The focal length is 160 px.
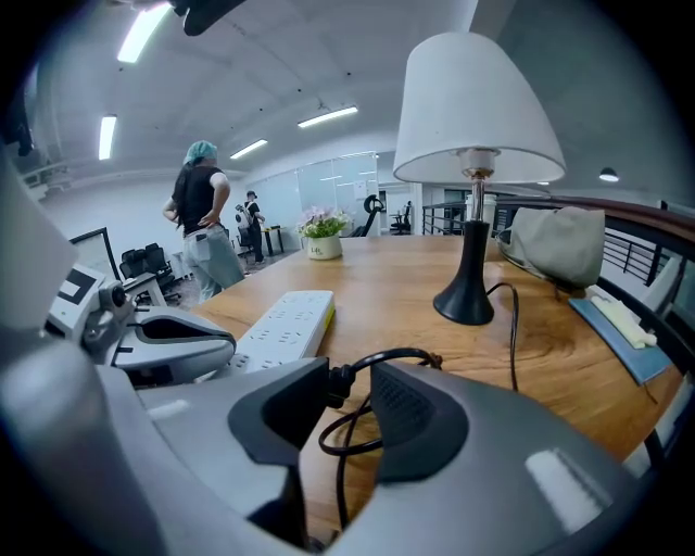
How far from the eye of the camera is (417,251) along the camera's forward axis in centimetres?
54.9

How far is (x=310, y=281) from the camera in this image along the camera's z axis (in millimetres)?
395

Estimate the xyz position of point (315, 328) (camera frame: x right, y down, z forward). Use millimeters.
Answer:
(-37, 58, 182)

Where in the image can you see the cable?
(399,353)

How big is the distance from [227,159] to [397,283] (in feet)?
19.488

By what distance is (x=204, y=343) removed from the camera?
0.107 m

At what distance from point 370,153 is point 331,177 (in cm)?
113.4

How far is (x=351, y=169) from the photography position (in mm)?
3631

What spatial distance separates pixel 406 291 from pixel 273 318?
0.233 meters

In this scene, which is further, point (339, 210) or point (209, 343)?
point (339, 210)

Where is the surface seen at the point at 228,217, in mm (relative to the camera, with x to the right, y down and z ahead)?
(-3662, -1866, 4227)

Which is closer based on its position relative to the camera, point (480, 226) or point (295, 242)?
point (480, 226)

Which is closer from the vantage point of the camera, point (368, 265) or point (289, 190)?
point (368, 265)

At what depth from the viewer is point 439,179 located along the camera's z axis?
8.08 inches

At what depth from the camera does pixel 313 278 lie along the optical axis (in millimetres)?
409

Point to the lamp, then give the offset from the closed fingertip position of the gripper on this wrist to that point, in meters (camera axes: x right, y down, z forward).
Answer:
(476,163), offset (0.159, -0.190, 0.035)

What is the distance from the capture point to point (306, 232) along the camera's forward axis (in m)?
0.511

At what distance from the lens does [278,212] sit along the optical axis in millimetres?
4418

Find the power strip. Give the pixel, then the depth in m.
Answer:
(283, 325), 0.191 m

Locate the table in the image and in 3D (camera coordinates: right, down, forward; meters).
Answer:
(390, 288), at (0.084, 0.020, 0.319)

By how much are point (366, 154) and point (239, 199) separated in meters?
4.023
